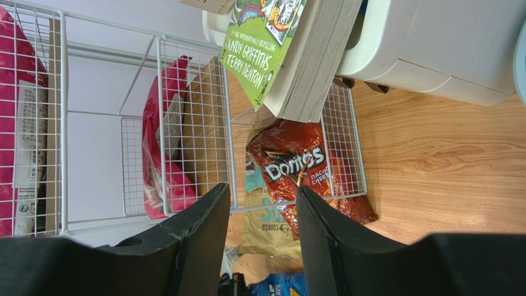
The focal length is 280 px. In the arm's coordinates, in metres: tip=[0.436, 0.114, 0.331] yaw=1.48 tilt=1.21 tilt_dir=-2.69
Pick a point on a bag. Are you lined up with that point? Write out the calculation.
Bag: pixel (181, 193)
Going straight down, the gripper lands at: (476, 174)
Gap right in the image ≈ -0.245 m
Gap up in the image ≈ -0.023 m
Image right, in the arm's axes = (cos(yaw), sin(yaw)) = (cos(1.48), sin(1.48)) = (0.091, 0.996)
Image up, in the arm's axes = (-sin(yaw), cos(yaw)) = (-0.996, 0.091)
Move = gap right * image right + gap up * image up = -0.245 * (0.091, 0.996) + (-0.023) * (-0.996, 0.091) = (0.001, -0.246) m
New position = tip + move = (0.436, 0.114) + (0.001, -0.246) = (0.437, -0.132) m
Distance to move = sqrt(0.001^2 + (-0.246)^2) = 0.246 m
Lined up (within 0.02 m)? 0.246 >= 0.02, so no
